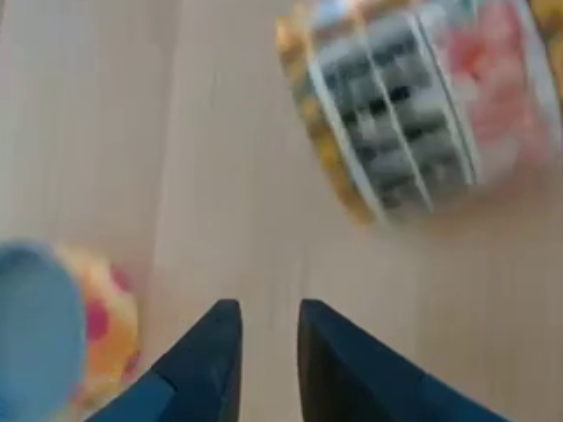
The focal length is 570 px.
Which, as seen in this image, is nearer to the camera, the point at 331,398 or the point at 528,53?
the point at 331,398

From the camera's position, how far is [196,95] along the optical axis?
0.689ft

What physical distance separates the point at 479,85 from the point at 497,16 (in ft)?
0.04

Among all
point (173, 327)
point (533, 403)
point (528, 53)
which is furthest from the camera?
point (173, 327)

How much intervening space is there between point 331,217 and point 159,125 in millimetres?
76

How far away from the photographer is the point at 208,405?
6.4cm

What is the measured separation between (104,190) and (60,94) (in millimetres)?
50

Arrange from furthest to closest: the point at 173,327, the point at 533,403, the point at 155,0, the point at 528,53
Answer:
1. the point at 155,0
2. the point at 173,327
3. the point at 533,403
4. the point at 528,53

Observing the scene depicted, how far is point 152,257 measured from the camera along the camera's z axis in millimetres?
205

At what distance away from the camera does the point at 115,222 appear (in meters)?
0.21

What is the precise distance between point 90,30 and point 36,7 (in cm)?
3.5

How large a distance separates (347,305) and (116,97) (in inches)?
4.74

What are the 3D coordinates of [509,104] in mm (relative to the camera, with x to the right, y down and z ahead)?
(47, -22, 125)

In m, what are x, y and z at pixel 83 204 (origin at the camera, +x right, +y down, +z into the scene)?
(-0.079, -0.002, 0.218)

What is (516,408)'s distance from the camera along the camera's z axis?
6.40 inches

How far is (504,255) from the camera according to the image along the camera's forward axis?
0.17 m

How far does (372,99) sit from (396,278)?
69mm

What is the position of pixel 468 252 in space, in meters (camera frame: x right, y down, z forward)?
(0.054, 0.012, 0.173)

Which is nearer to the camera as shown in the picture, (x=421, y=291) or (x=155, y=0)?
(x=421, y=291)

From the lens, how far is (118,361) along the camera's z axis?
0.19 meters

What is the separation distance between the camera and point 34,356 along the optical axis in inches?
7.10

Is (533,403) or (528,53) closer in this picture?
(528,53)

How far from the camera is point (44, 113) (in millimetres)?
233
